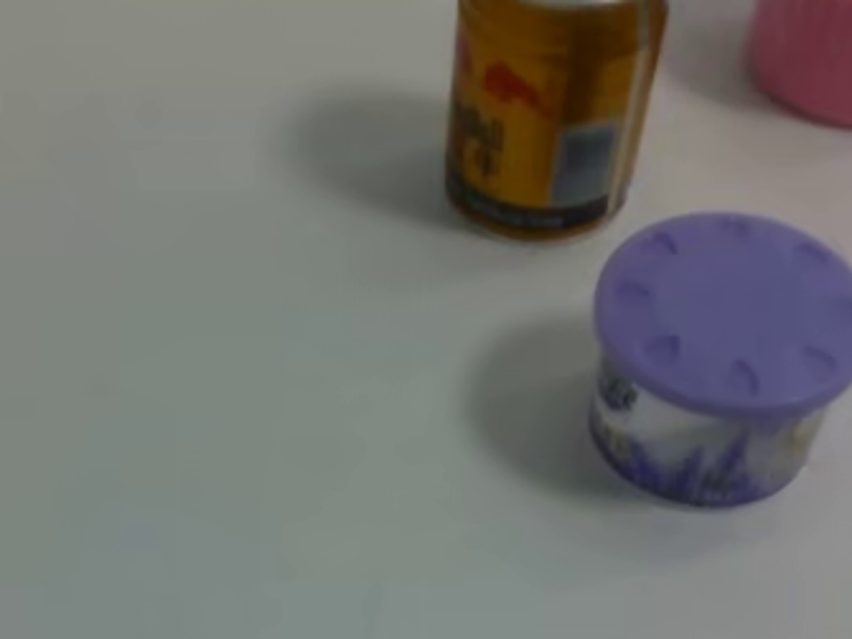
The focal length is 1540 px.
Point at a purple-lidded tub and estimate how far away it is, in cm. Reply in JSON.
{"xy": [733, 355], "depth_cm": 43.4}
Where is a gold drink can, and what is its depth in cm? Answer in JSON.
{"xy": [558, 80], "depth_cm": 47.8}
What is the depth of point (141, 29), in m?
0.62
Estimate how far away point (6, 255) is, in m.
0.54
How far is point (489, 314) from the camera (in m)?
0.52
